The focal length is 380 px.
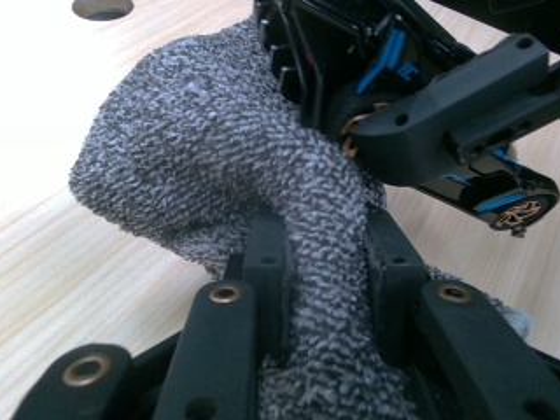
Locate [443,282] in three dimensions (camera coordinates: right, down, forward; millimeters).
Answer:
(32, 14, 74)

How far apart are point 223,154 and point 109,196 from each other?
1.52 inches

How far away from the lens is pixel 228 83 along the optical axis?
96 millimetres

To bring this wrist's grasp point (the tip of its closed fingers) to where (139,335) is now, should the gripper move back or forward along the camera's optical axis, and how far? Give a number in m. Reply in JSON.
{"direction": "forward", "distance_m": 0.061}

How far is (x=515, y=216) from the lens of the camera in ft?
0.463

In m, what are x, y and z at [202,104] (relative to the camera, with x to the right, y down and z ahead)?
(-0.019, -0.026, 0.094)

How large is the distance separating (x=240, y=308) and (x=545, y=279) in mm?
220

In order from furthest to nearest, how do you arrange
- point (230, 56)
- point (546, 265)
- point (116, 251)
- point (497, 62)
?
point (546, 265) > point (116, 251) > point (230, 56) > point (497, 62)

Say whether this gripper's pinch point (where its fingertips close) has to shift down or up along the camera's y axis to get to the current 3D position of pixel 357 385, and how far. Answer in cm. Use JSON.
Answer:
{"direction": "down", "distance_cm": 2.6}

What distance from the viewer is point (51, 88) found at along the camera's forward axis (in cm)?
26.0

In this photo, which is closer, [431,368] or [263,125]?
[431,368]

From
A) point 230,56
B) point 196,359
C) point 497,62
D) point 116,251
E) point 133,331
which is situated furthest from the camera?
point 116,251

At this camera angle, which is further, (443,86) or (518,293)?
(518,293)

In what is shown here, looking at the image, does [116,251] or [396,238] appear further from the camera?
[116,251]

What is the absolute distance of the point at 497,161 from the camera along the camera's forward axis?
0.405 feet

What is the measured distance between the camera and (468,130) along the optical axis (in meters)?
0.082

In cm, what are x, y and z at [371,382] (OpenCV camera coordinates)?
(1.8, 3.3, 7.3)

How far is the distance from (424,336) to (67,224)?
0.636 ft

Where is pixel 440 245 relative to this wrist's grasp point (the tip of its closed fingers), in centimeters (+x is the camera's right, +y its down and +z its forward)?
(8.4, 1.3, 10.8)

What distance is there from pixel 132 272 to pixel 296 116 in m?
0.137

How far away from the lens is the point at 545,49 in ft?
0.241

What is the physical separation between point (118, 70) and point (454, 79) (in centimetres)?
26.3

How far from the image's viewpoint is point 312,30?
0.341 ft

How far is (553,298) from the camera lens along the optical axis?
0.687ft

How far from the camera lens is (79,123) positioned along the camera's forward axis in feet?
0.802

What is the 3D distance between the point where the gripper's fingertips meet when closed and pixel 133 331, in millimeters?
110

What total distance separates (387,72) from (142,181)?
0.073 meters
